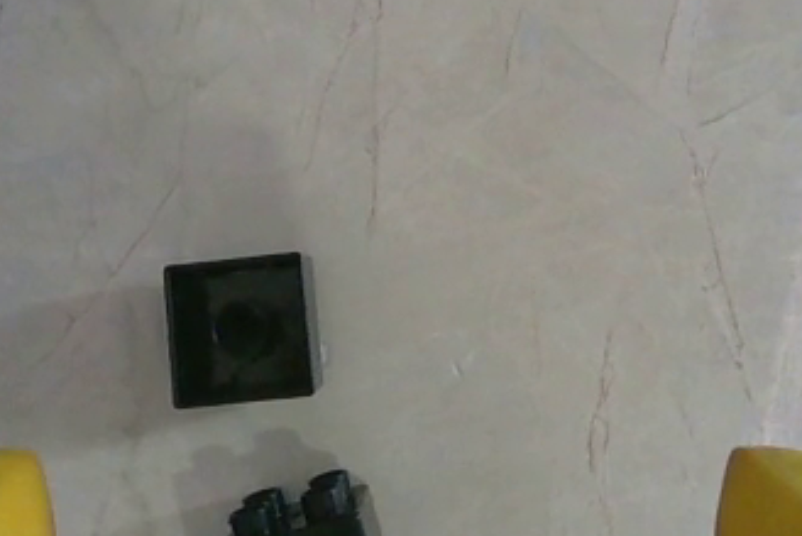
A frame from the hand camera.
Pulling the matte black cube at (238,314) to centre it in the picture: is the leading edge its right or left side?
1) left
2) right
2
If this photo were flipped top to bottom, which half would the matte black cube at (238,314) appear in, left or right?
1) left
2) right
1
